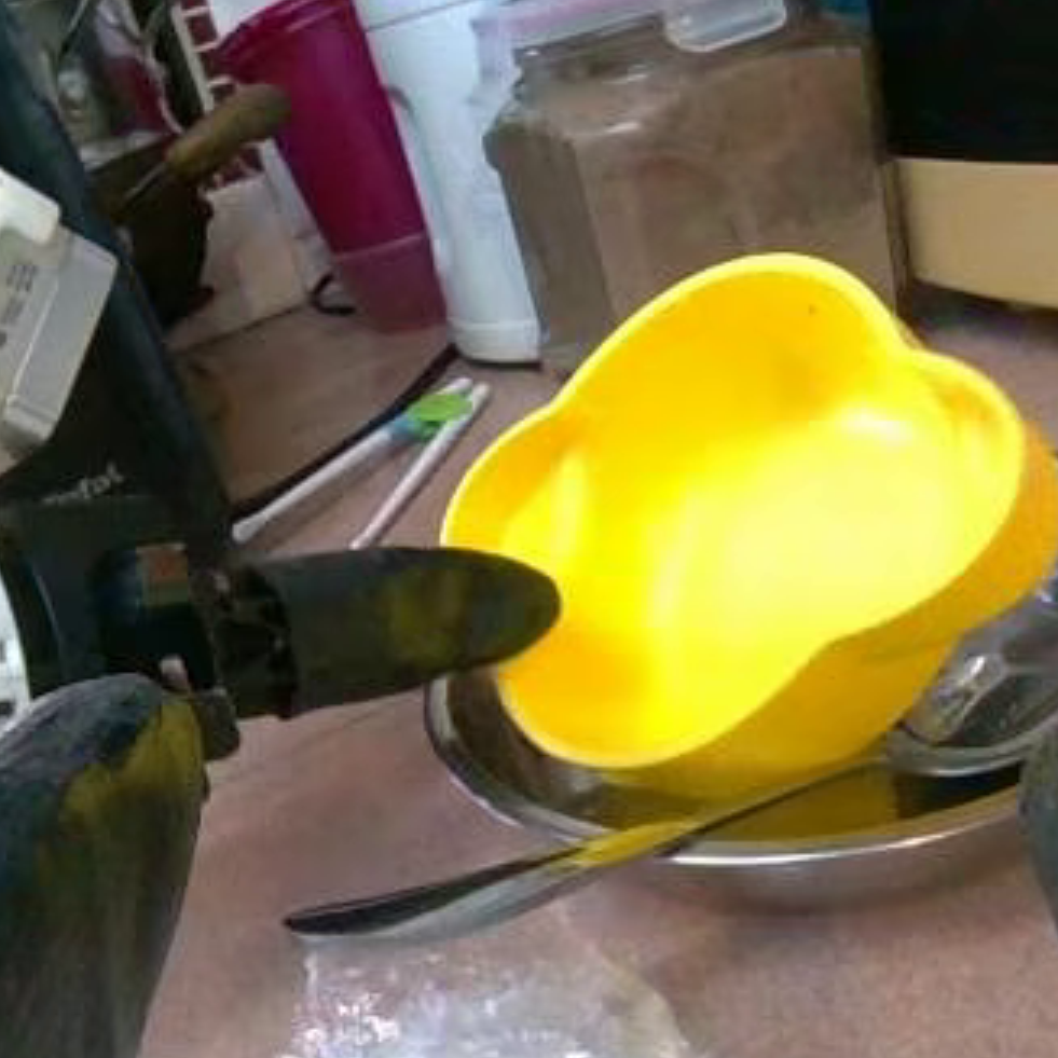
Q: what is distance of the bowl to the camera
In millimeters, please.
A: About 272 millimetres from the camera.
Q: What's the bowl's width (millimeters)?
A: I'd put it at 102 millimetres.
